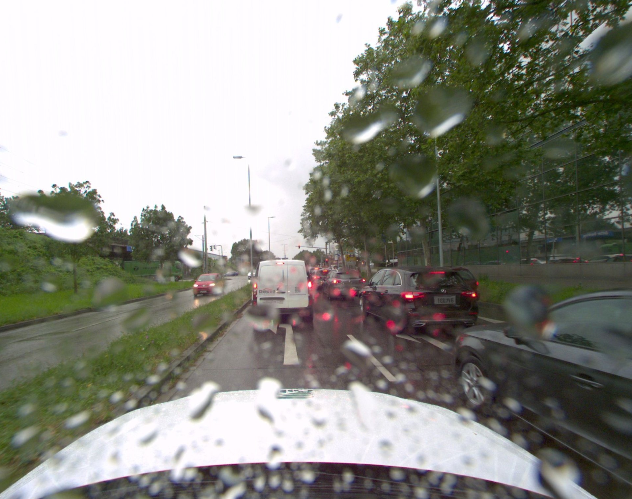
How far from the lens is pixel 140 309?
13586 millimetres

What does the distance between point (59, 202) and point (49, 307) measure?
9.04 m

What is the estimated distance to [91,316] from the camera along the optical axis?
14666 mm

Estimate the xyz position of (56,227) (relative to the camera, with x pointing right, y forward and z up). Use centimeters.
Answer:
(-1623, 1836, 139)

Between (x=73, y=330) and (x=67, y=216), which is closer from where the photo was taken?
(x=73, y=330)

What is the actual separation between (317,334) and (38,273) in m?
25.5

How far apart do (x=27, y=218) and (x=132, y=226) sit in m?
53.5

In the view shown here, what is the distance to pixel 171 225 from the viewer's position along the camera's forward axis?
33.6 meters

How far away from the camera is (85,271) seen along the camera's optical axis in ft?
94.9

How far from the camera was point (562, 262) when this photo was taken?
75.9 feet

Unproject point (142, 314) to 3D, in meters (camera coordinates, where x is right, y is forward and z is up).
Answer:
(-7.23, 12.38, -2.64)

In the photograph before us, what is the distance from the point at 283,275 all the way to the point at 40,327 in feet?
35.9

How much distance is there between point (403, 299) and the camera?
7.07 meters

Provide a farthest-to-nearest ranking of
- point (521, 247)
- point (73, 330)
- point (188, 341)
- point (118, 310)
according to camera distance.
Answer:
point (521, 247) → point (118, 310) → point (73, 330) → point (188, 341)

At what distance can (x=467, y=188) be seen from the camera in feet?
64.8

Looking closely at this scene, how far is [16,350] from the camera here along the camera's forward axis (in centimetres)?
664

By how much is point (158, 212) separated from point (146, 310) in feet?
75.2

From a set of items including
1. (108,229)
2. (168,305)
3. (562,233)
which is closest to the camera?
(168,305)

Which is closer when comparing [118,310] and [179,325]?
[179,325]

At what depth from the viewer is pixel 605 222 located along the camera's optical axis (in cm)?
2024

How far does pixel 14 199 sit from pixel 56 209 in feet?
232

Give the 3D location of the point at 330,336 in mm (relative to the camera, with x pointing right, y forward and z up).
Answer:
(351, 8630, -2347)

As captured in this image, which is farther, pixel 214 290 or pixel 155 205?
pixel 155 205
